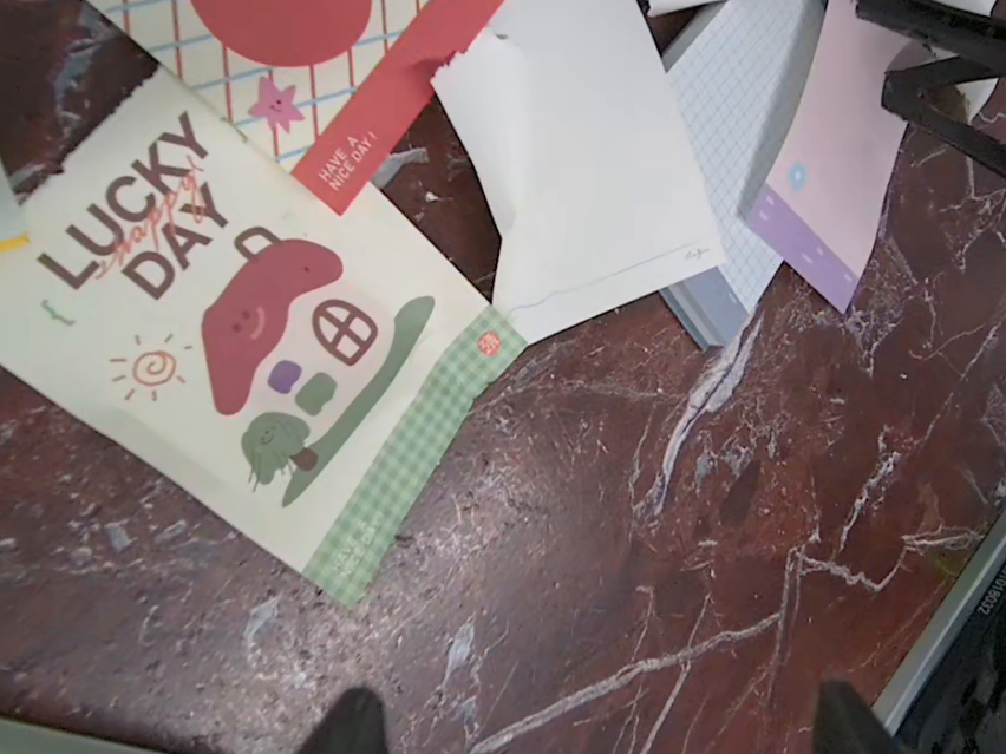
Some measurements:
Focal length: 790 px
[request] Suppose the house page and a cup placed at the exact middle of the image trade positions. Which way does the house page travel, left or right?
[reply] Right
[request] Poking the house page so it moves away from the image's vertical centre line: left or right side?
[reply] Right
